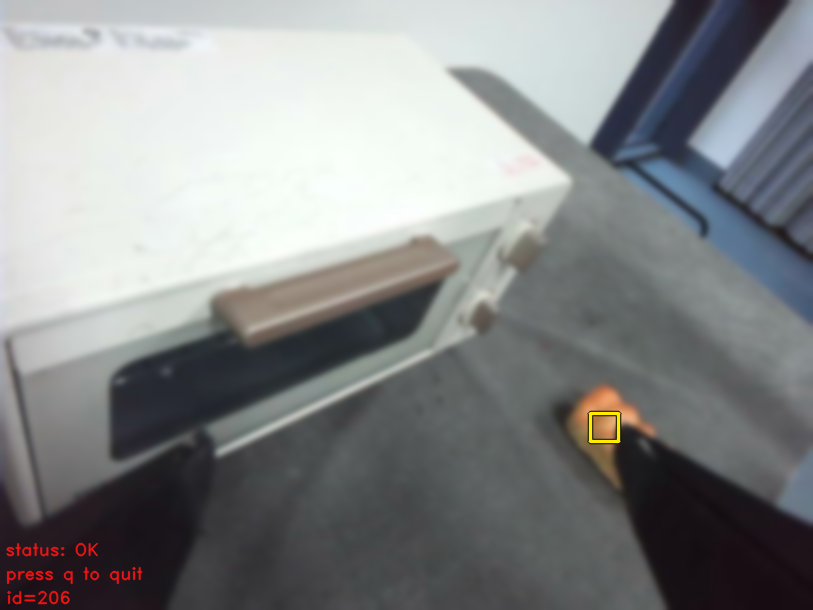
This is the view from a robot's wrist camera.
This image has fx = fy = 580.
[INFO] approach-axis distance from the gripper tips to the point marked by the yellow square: 32.4 cm
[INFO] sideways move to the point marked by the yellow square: 16.0 cm to the right
